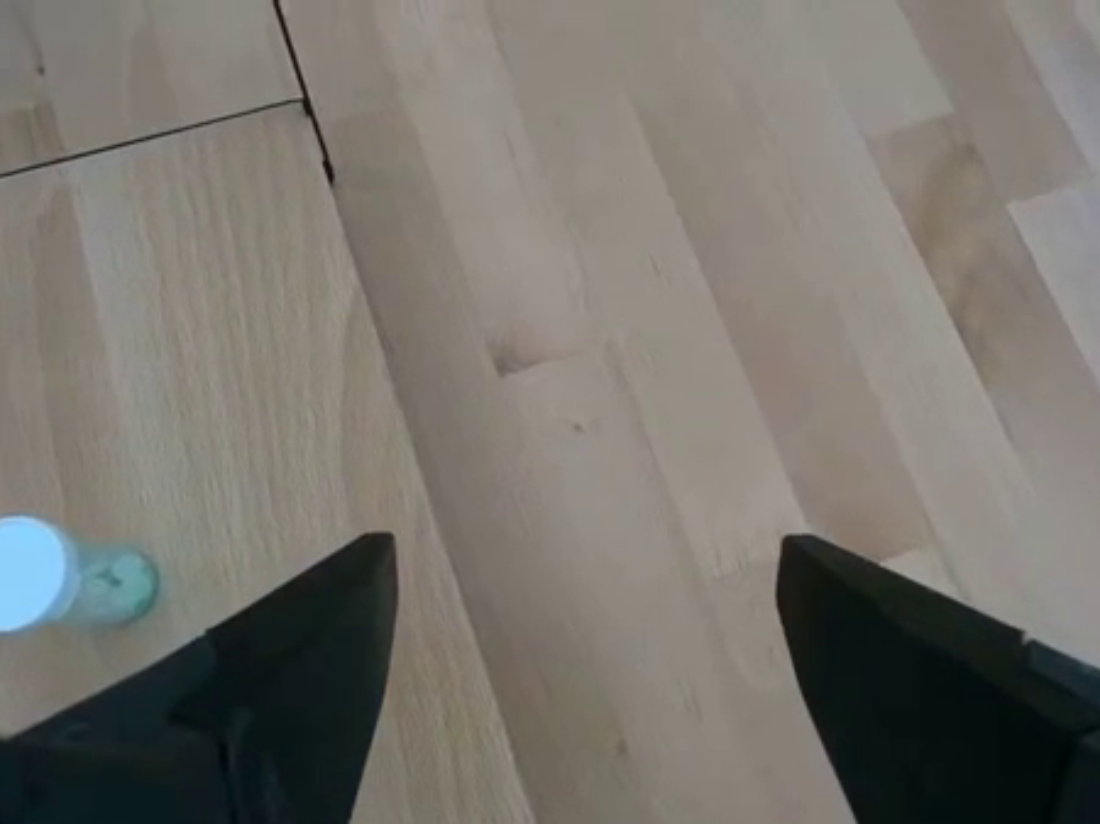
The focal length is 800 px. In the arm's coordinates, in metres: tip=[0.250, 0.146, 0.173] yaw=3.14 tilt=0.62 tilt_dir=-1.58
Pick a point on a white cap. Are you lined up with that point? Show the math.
White cap: pixel (15, 561)
Going straight down, the gripper lands at: (558, 623)
Gap right in the picture ~ -0.129 m
Gap up in the picture ~ 0.010 m
Picture right, in the arm's axes = (cos(yaw), sin(yaw)) = (cos(3.14), sin(3.14)) = (-1.000, 0.002)
Picture up, in the arm's axes = (-sin(yaw), cos(yaw)) = (-0.002, -1.000)
Move = gap right * picture right + gap up * picture up = -0.129 * (-1.000, 0.002) + 0.010 * (-0.002, -1.000) = (0.129, -0.010) m
Target = tip + move = (0.250, 0.146) + (0.129, -0.010) = (0.379, 0.136) m
Distance to move = sqrt(0.129**2 + (-0.010)**2) = 0.129 m
Lined up (within 0.02 m)? 0.129 >= 0.02, so no
